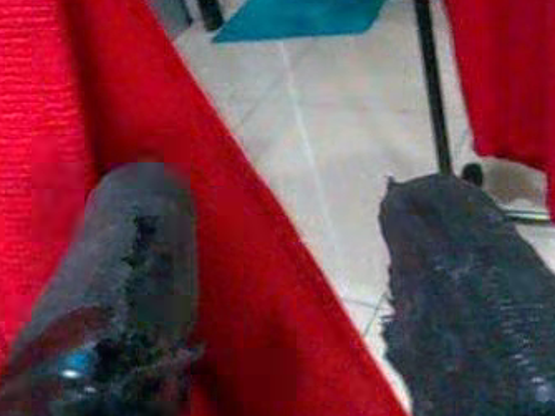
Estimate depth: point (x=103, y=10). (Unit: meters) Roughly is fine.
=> Somewhere near 0.09 meters.
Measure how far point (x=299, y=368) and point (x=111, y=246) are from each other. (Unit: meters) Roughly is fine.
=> It's about 0.07 meters.
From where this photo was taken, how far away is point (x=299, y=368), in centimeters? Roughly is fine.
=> Roughly 14 centimeters.
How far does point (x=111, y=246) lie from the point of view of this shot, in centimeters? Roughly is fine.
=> About 7 centimeters.
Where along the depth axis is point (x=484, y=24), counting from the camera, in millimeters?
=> Approximately 901 millimeters.
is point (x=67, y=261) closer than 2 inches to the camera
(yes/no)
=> no
